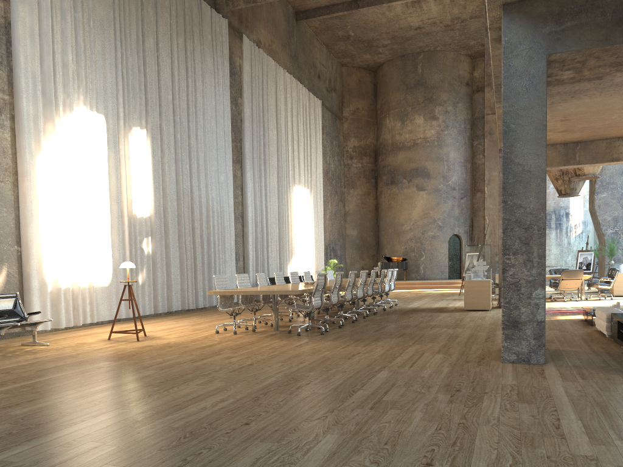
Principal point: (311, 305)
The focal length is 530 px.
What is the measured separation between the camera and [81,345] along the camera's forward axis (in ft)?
27.0

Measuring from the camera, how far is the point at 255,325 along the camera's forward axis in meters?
10.5

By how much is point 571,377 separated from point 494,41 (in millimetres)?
4252

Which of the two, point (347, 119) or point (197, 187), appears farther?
point (347, 119)

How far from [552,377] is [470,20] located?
74.2 ft

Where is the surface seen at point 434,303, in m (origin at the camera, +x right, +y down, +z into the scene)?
(3.56, -0.08, 15.45)

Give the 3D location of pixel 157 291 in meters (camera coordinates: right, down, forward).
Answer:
(-3.75, -0.35, 13.00)

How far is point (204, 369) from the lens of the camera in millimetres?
5996

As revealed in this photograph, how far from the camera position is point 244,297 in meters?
10.2

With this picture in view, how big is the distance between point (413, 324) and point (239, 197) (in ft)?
30.5

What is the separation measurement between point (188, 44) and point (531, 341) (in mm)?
12560

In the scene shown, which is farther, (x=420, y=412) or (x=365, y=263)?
(x=365, y=263)

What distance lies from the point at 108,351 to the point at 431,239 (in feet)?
70.8

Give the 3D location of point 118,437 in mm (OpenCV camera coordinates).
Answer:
(-1300, 887, 3599)

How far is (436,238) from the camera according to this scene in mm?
26818

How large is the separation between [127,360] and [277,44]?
56.2 ft

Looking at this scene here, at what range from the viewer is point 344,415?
13.2 feet

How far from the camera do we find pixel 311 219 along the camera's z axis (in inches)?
915

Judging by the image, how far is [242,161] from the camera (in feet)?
57.5

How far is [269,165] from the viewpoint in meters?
19.1

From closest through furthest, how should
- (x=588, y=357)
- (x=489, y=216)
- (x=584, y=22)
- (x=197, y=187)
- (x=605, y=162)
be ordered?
(x=584, y=22) → (x=588, y=357) → (x=605, y=162) → (x=197, y=187) → (x=489, y=216)

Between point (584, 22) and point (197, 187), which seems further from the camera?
point (197, 187)

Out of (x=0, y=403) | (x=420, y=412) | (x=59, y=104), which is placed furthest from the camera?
(x=59, y=104)
